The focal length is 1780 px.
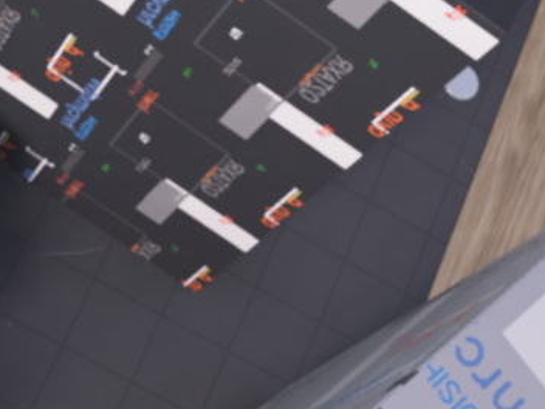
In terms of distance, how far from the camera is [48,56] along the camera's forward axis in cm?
68.0

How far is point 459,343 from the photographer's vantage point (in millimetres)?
481

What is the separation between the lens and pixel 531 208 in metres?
1.856

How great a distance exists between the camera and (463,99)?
0.874 metres

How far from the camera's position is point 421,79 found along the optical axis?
57.8 centimetres

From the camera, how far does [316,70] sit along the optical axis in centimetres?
60.3
